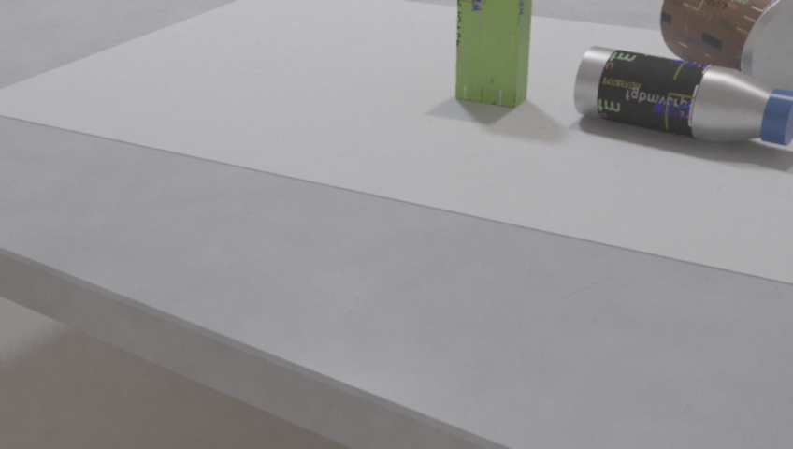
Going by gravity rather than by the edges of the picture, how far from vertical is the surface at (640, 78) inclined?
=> ~38 deg
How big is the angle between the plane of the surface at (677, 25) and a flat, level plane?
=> ~87 deg
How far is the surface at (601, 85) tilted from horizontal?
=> ~75 deg
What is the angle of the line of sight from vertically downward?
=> ~63 deg
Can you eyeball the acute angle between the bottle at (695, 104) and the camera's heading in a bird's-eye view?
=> ~55 deg
